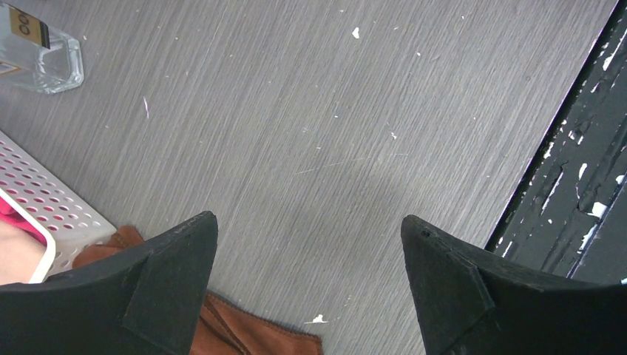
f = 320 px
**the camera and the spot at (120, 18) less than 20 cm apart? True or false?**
False.

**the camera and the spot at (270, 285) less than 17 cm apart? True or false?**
False.

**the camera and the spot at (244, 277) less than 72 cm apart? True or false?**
True.

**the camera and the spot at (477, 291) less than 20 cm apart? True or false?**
True.

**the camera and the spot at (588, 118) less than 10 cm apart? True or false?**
False.

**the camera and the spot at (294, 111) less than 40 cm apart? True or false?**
True.

